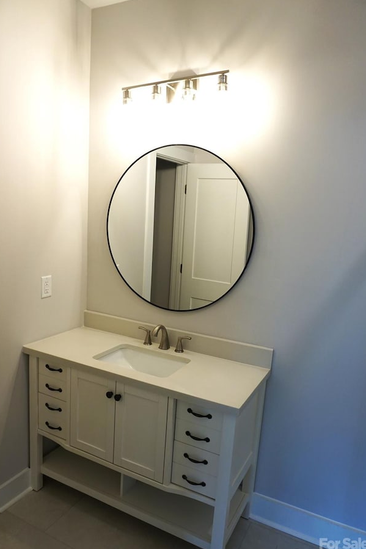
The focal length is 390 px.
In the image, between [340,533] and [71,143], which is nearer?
[340,533]

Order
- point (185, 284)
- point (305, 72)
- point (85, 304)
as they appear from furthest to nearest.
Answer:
point (85, 304) → point (185, 284) → point (305, 72)

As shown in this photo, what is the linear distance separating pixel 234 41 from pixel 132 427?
185 cm

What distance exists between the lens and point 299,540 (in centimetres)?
188

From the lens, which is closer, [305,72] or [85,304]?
[305,72]

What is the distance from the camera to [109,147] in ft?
7.35

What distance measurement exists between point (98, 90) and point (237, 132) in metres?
0.89

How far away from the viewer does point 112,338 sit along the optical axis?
7.33 ft

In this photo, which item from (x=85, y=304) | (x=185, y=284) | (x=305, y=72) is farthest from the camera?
(x=85, y=304)

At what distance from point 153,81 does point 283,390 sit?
171 cm

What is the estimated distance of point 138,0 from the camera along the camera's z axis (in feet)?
6.77

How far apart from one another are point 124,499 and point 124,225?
141 cm

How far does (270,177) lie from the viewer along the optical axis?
1.84 m

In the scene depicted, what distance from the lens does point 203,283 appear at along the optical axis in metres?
2.02

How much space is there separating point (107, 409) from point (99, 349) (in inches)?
13.2

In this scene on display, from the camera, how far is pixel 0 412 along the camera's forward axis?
1.94m

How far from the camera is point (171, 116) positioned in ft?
6.71

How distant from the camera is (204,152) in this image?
195cm

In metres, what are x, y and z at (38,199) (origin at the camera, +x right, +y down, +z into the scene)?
(-0.74, -0.38, 2.02)

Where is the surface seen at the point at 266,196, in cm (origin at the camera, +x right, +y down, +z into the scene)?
(39, -37, 186)

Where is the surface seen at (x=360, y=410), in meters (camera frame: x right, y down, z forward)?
(0.80, 0.61, 1.74)

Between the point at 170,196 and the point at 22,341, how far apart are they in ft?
3.52

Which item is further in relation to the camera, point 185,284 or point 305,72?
point 185,284
